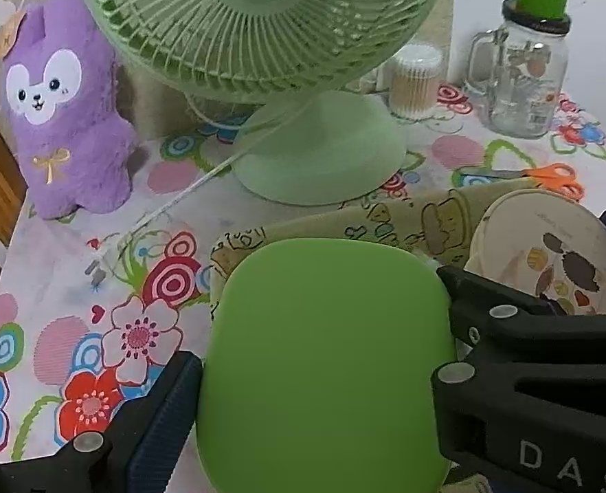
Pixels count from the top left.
Q1. How much distance separates the camera from the spot at (424, 112), in centimetres? Answer in a sentence.
A1. The spot at (424, 112) sits 44 cm from the camera.

Q2. Along the viewing direction, how far away is the green lid @ (328, 385), in centimetres? Answer in a sentence.
A2. In camera coordinates, the green lid @ (328, 385) has a depth of 11 cm.

Q3. Please estimate how far the spot at (556, 128) lies from the green lid @ (328, 385). Report lengths in centimetres. Answer in a sentence.
A3. The segment joining the spot at (556, 128) and the green lid @ (328, 385) has a length of 46 cm.

